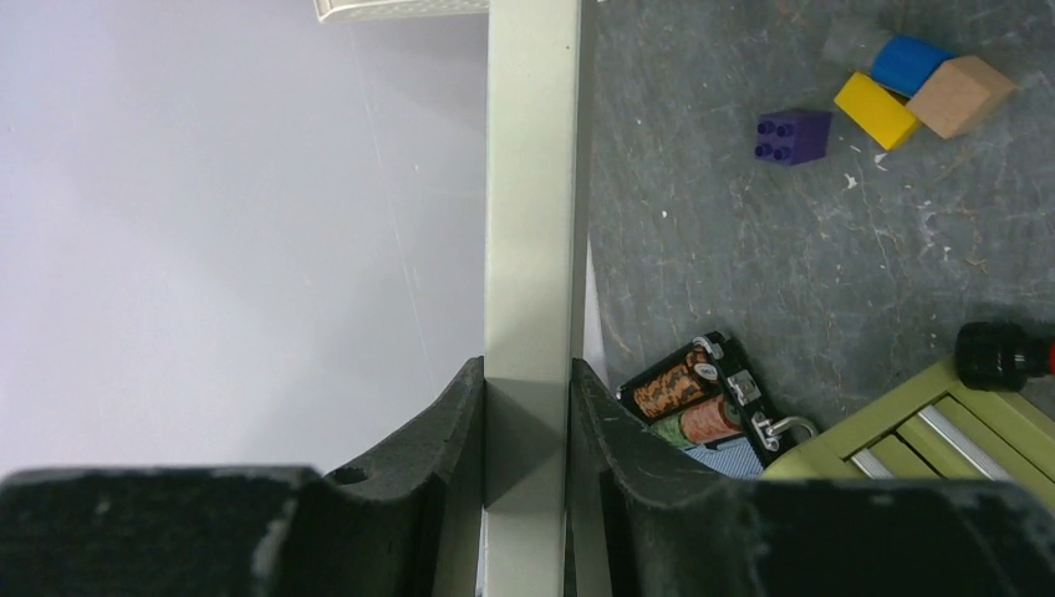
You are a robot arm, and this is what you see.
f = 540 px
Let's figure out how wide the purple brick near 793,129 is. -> 4.9 centimetres.
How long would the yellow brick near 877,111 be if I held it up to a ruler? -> 5.1 centimetres.
